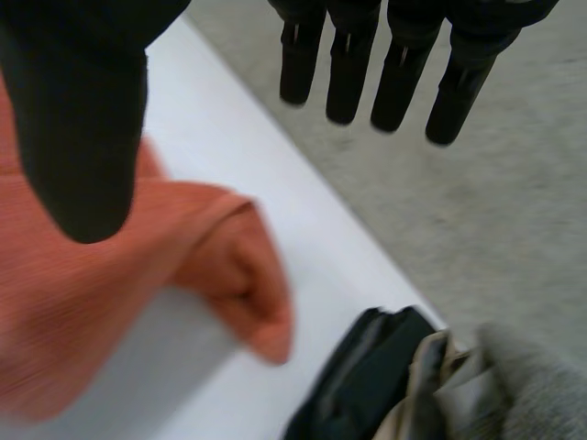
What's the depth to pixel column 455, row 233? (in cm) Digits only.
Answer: 58.1
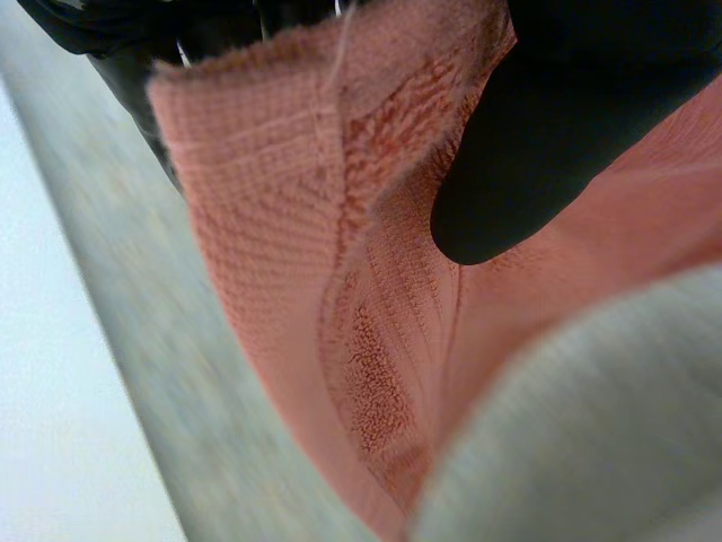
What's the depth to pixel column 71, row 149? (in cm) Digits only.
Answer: 60.8
